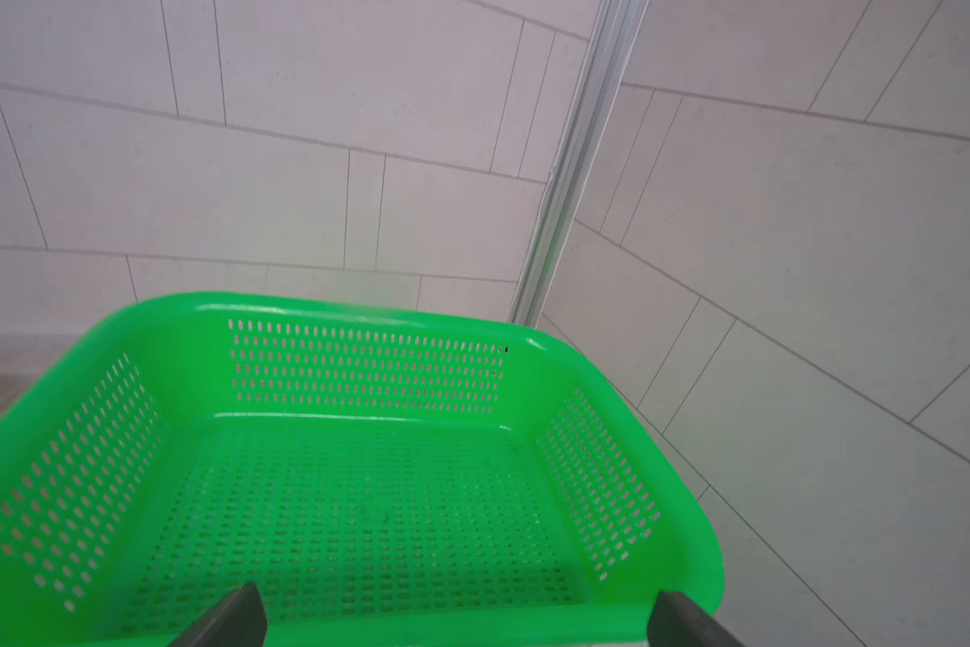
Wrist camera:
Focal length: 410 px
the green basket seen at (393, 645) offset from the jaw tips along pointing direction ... 39 millimeters
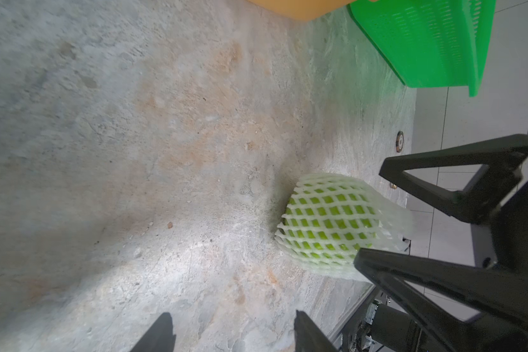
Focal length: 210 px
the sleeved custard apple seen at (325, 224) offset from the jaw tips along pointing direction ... 81 millimeters
